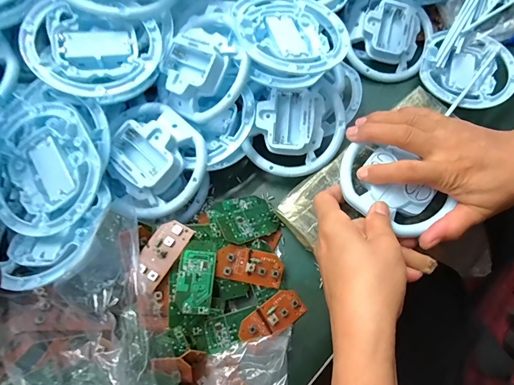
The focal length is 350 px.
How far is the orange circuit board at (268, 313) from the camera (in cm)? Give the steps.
Opposite edges: (242, 341), (298, 296)
Physical span ~ 6.3 cm
Span in pixels = sqrt((298 - 242)**2 + (341 - 296)**2) = 72 px
Distance = focal length * physical span / span in pixels = 350 * 6.3 / 72 = 30.6 cm
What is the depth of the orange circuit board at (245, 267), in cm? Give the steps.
Opposite edges: (216, 258), (283, 272)
Physical span ~ 6.1 cm
Span in pixels = sqrt((283 - 216)**2 + (272 - 258)**2) = 68 px
Distance = focal length * physical span / span in pixels = 350 * 6.1 / 68 = 31.4 cm
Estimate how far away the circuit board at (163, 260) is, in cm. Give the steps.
Opposite edges: (191, 229), (148, 292)
Physical span ~ 6.4 cm
Span in pixels = sqrt((191 - 148)**2 + (292 - 229)**2) = 76 px
Distance = focal length * physical span / span in pixels = 350 * 6.4 / 76 = 29.5 cm
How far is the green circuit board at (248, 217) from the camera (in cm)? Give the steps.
Opposite edges: (215, 228), (272, 208)
Physical span ~ 5.6 cm
Span in pixels = sqrt((272 - 215)**2 + (228 - 208)**2) = 60 px
Distance = focal length * physical span / span in pixels = 350 * 5.6 / 60 = 32.7 cm
